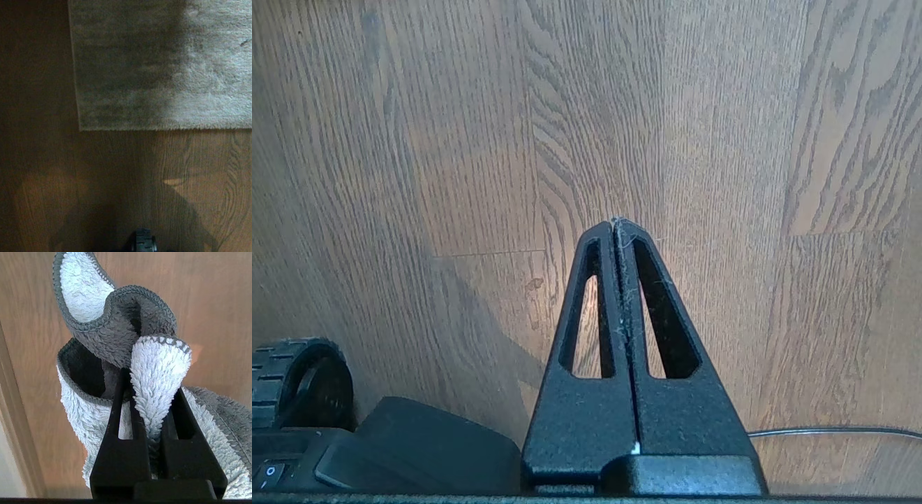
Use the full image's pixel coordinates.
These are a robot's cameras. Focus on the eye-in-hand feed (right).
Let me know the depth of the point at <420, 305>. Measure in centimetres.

The depth is 50.6 cm.

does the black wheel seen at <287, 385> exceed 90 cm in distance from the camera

No

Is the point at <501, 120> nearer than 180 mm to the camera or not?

No

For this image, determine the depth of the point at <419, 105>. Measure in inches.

Roughly 16.6 in.

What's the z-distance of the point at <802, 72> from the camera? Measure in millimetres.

Approximately 409 mm.

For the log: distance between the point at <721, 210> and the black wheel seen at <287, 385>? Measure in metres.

approx 0.461 m

